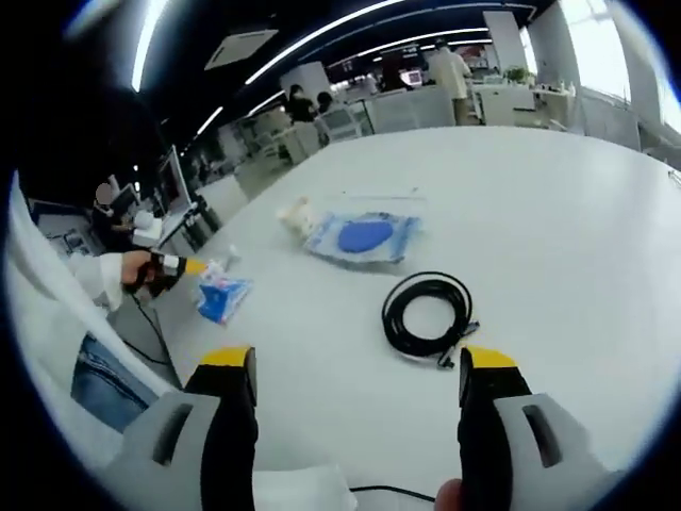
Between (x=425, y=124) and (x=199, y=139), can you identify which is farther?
(x=199, y=139)

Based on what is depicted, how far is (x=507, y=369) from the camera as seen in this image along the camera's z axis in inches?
2.71

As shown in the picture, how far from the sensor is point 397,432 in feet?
0.529

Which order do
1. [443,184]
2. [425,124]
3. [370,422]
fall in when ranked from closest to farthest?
[370,422] → [443,184] → [425,124]

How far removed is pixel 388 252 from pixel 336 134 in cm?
301.7

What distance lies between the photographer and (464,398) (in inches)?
2.75

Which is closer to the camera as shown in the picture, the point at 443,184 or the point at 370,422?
the point at 370,422

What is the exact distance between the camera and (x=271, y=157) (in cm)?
473.6

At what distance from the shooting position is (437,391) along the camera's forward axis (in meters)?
0.182

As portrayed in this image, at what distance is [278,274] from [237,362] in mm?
351

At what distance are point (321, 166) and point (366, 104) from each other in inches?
123.89

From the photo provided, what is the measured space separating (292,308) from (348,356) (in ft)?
0.441

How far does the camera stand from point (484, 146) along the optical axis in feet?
1.843

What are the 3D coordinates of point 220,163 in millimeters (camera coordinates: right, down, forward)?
(-3246, -2096, 4549)

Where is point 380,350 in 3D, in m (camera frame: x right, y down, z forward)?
(0.031, 0.118, 0.241)

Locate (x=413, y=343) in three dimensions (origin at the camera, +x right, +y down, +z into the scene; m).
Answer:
(0.064, 0.101, 0.220)

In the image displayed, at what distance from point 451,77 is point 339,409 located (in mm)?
2836

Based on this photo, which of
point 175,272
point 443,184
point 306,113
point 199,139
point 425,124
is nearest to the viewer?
point 175,272

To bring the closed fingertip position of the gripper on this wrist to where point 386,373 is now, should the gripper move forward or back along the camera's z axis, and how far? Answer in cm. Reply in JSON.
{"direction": "forward", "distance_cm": 8.9}

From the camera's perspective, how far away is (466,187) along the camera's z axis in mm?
424

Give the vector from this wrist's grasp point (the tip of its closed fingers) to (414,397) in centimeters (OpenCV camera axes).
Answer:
(5.0, 9.4, 5.7)

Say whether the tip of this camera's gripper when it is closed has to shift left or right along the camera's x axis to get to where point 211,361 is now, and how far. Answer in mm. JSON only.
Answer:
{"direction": "left", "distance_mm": 78}

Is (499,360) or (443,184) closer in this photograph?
(499,360)

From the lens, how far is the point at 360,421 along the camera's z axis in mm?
182

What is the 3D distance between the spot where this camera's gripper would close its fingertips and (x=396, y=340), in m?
0.118

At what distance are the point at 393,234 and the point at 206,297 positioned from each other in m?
0.414

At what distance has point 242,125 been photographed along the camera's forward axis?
440.1cm
